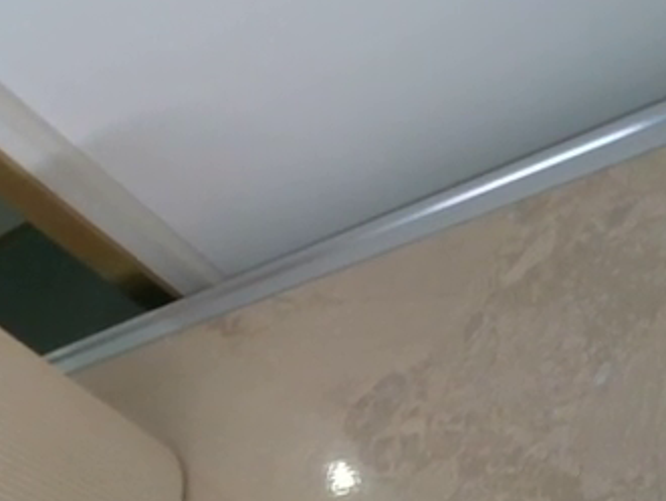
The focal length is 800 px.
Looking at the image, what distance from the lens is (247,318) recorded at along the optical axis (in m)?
0.700

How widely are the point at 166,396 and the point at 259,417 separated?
12.1cm

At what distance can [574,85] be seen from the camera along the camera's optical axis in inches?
25.32

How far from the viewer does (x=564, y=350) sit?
50.7cm

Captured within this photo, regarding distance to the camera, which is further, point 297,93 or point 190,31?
point 297,93

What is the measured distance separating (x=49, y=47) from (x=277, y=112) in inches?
7.63

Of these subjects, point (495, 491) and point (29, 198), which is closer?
point (495, 491)

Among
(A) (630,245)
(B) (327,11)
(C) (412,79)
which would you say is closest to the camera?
(A) (630,245)

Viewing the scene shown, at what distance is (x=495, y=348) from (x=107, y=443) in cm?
27.9

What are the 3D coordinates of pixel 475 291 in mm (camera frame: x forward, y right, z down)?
(573, 98, 30)

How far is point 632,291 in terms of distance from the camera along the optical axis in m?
0.505

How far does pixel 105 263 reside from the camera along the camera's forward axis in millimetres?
840

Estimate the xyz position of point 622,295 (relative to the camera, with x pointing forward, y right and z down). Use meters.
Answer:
(0.507, 0.174, 0.029)

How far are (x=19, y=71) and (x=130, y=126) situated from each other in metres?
0.103

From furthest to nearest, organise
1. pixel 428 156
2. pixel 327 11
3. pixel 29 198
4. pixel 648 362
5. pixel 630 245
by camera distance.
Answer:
pixel 29 198 > pixel 428 156 > pixel 327 11 > pixel 630 245 > pixel 648 362

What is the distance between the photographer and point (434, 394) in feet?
1.773

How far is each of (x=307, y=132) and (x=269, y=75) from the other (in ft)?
0.217

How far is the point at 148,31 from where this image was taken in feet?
2.023

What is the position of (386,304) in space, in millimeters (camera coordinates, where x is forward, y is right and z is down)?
(614, 39, 41)

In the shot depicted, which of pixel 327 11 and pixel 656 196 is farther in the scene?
pixel 327 11

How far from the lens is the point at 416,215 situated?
2.133ft

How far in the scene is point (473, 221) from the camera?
0.613 meters

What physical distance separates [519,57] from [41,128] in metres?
0.409
